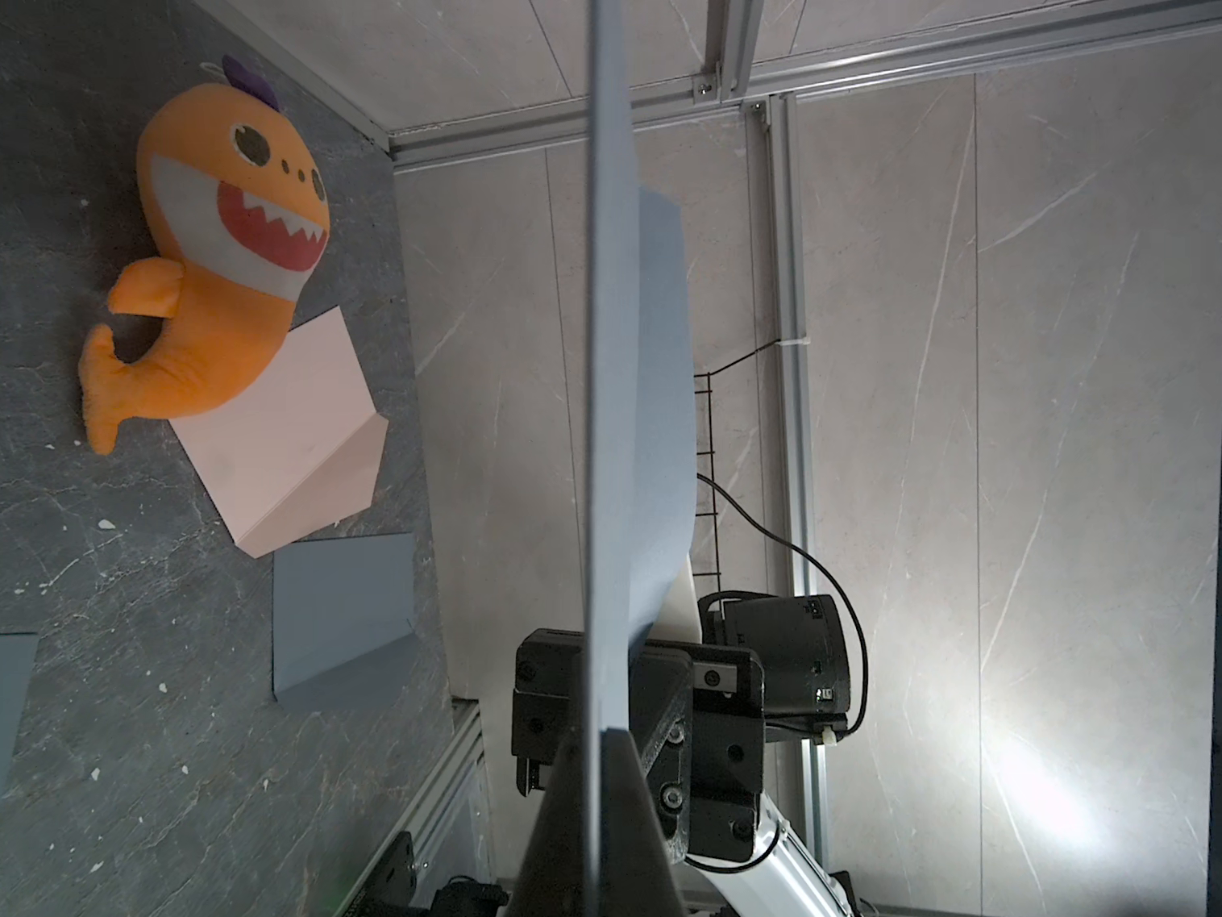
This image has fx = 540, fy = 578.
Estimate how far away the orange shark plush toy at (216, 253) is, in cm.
33.0
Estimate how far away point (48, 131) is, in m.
0.299
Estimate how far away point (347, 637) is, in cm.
52.6
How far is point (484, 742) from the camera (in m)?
0.831
